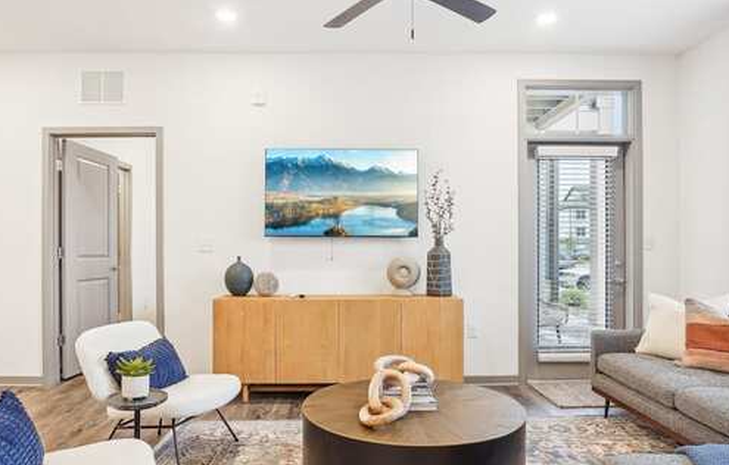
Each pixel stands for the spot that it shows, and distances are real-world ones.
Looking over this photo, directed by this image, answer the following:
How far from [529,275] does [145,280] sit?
4491 millimetres

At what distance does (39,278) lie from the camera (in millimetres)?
4255

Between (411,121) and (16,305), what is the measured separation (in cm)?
369

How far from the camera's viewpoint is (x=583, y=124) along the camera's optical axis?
4549mm

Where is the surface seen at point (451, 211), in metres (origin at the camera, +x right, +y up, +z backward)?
(0.74, 0.18, -4.39)

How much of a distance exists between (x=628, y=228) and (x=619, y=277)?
0.43 meters

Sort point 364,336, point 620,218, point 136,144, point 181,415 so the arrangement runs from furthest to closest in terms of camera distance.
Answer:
point 136,144 → point 620,218 → point 364,336 → point 181,415

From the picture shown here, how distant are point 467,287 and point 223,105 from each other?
2.59 metres

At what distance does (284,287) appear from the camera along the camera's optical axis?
14.2 ft

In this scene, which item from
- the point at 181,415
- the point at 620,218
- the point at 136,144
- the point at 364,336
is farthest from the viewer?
the point at 136,144

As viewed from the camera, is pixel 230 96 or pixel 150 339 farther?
pixel 230 96

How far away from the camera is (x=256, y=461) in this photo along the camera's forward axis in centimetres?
273

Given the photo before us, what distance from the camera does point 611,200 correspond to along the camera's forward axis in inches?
181

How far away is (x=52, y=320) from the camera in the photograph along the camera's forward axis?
4264 mm

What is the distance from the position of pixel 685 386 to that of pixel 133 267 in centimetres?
559

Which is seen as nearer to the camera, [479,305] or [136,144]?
[479,305]

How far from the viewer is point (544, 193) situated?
4580 millimetres

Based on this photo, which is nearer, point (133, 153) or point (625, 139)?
point (625, 139)

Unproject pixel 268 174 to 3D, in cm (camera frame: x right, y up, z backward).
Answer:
(-80, 48, -428)

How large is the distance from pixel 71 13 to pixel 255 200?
1.85m

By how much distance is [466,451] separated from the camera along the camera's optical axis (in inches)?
75.7

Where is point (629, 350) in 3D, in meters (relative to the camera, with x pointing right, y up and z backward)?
(1.82, -0.82, -3.53)

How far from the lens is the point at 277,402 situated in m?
3.85
